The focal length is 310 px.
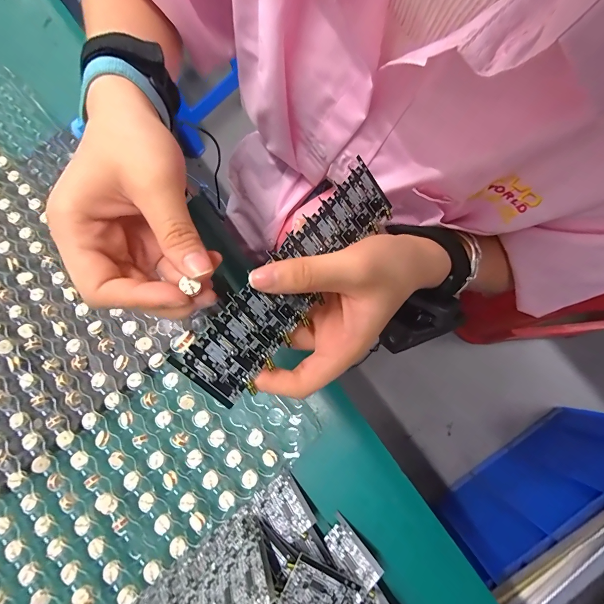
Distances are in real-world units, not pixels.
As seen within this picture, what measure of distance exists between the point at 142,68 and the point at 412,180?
0.18 meters

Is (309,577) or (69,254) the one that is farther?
(309,577)

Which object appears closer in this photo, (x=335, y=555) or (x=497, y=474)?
(x=335, y=555)

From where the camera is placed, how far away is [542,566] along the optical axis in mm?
494

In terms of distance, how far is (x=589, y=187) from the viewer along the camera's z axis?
164mm

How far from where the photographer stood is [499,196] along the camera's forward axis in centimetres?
20.1

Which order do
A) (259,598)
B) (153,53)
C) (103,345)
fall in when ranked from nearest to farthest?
(259,598) → (153,53) → (103,345)

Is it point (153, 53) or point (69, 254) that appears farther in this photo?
point (153, 53)

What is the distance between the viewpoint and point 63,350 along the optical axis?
237mm

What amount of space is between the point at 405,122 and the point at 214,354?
7.38 inches

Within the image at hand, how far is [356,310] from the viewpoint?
17.1 centimetres

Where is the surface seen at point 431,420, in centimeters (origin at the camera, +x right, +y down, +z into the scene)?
(38.9, 35.4, 93.0)

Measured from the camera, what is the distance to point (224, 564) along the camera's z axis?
0.20m

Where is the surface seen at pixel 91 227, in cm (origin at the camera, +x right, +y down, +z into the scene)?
(-9.6, -3.4, 14.2)

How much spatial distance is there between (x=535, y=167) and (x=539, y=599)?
0.65 meters

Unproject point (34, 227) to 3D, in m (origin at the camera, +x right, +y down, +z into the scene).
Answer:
(-0.220, -0.061, 0.255)

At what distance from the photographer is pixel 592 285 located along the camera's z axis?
23.8 centimetres

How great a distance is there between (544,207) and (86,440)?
1.113 ft

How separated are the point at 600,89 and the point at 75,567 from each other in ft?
1.27

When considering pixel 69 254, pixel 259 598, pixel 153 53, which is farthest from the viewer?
pixel 153 53

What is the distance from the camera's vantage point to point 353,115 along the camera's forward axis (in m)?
0.22

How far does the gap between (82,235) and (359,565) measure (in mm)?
246

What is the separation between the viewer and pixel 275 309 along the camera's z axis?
17.1 cm
